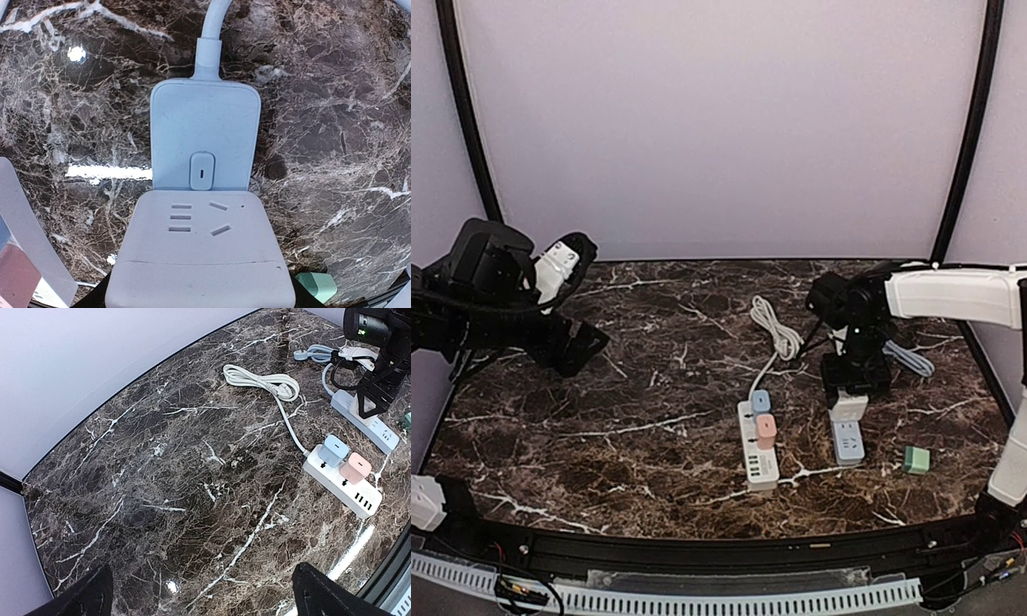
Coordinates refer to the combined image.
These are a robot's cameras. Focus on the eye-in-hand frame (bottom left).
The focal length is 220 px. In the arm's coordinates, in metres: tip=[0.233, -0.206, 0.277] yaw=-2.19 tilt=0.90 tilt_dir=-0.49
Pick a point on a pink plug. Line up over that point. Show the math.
Pink plug: at (353, 467)
Going straight down, the gripper lands at: (232, 569)
Offset right in the picture ~ 0.204 m
Offset up in the picture ~ 0.126 m
Picture right, in the arm's axes = (cos(yaw), sin(yaw)) = (cos(-2.19), sin(-2.19)) = (-0.580, -0.814)
Picture up, in the arm's axes = (-sin(yaw), cos(yaw)) = (0.814, -0.580)
Move = offset right * picture right + offset up * picture up = 0.204 * (-0.580, -0.814) + 0.126 * (0.814, -0.580) = (-0.016, -0.239) m
Target = tip + move = (0.233, -0.206) + (-0.016, -0.239) = (0.217, -0.445) m
Distance to move = sqrt((-0.016)**2 + (-0.239)**2) = 0.240 m
Lined up before moving (within 0.02 m)? 0.240 >= 0.02, so no
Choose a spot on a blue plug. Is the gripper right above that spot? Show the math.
Blue plug: at (334, 450)
Going straight down, the gripper lands at: (232, 569)
Offset right in the picture ~ 0.178 m
Offset up in the picture ~ 0.157 m
Picture right, in the arm's axes = (cos(yaw), sin(yaw)) = (cos(-2.19), sin(-2.19)) = (-0.580, -0.814)
Picture up, in the arm's axes = (-sin(yaw), cos(yaw)) = (0.814, -0.580)
Move = offset right * picture right + offset up * picture up = 0.178 * (-0.580, -0.814) + 0.157 * (0.814, -0.580) = (0.025, -0.236) m
Target = tip + move = (0.233, -0.206) + (0.025, -0.236) = (0.258, -0.442) m
Distance to move = sqrt(0.025**2 + (-0.236)**2) = 0.237 m
Lined up (within 0.02 m)? 0.237 >= 0.02, so no
